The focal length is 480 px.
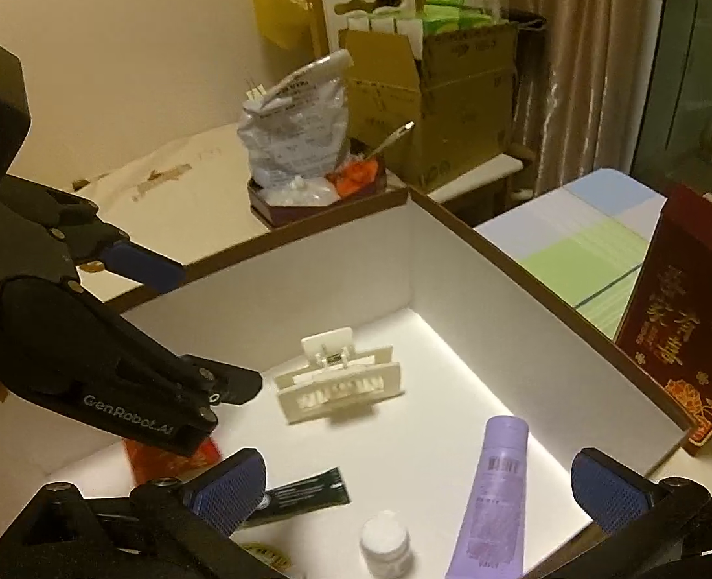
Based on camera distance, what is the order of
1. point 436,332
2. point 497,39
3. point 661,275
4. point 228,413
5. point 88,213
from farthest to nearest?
point 497,39
point 436,332
point 228,413
point 661,275
point 88,213

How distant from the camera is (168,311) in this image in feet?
0.917

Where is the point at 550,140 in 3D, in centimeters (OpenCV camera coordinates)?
(57.6, -46.6, 133.8)

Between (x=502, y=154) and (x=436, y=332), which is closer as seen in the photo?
(x=436, y=332)

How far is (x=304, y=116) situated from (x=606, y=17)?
2.939ft

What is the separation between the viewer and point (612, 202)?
489 millimetres

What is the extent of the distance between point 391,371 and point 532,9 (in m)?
1.573

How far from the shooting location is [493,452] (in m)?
0.260

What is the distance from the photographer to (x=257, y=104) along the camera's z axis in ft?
3.103

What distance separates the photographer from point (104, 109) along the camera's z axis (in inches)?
48.37

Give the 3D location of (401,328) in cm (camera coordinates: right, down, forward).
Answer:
(3.5, 3.0, 37.1)

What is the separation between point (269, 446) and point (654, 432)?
231mm

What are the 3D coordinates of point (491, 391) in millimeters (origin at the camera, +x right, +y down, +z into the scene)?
(92, 70, 317)

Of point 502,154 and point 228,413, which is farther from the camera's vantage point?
point 502,154

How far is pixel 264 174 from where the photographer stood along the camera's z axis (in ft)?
3.317

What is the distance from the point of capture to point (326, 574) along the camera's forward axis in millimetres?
236

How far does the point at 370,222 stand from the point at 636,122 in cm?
152.5

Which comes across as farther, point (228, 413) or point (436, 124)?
point (436, 124)

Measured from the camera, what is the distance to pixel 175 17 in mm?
1177

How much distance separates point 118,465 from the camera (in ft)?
0.969

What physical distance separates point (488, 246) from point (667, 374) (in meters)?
0.147

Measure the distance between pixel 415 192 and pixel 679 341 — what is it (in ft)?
0.642

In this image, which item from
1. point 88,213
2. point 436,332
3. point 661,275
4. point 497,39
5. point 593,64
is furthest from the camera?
point 593,64
